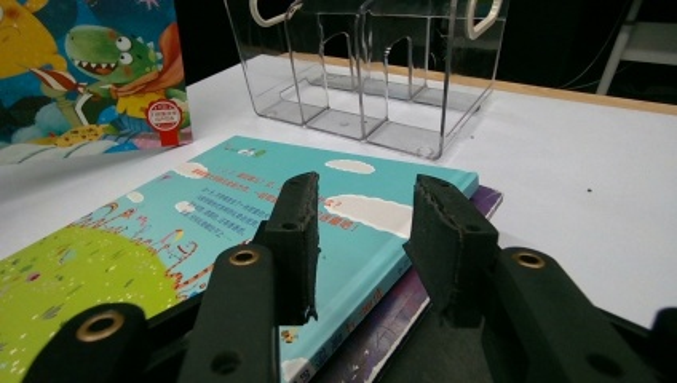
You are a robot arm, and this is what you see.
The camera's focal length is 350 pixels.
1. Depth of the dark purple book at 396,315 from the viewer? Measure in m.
0.146 m.
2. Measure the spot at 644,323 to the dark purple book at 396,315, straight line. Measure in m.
0.138 m.
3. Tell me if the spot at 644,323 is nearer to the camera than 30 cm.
Yes.
